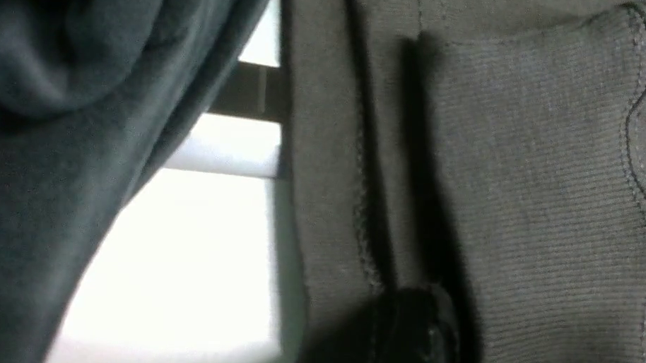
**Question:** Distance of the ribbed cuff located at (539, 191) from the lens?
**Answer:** The ribbed cuff located at (539, 191) has a depth from the camera of 135mm.

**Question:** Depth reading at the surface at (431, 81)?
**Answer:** In camera coordinates, the surface at (431, 81) has a depth of 134mm.

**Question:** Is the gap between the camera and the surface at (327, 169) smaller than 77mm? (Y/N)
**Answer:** N

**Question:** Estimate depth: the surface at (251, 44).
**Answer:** The camera sees the surface at (251, 44) at a depth of 131mm.

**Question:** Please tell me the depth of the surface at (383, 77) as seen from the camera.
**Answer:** The surface at (383, 77) has a depth from the camera of 135mm.

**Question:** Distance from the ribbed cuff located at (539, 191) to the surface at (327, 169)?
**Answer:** The straight-line distance between the surface at (327, 169) and the ribbed cuff located at (539, 191) is 46mm.

